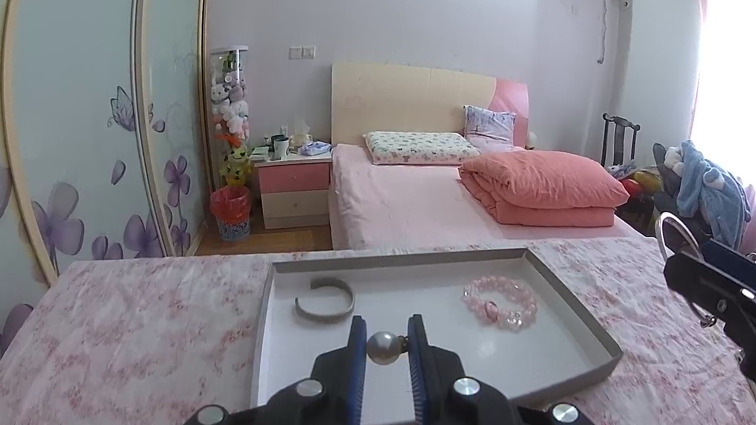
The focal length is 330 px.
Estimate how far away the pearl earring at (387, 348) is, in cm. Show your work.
Real size ≈ 1.3 cm
Opposite edges: (387, 331), (387, 365)
Size in pixels = 365 − 331 = 34 px
Depth = focal length × real size ÷ size in pixels = 330 × 1.3 ÷ 34 = 12.6 cm
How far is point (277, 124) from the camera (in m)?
2.014
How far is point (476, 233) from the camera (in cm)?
117.9
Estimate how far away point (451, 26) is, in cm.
188.6
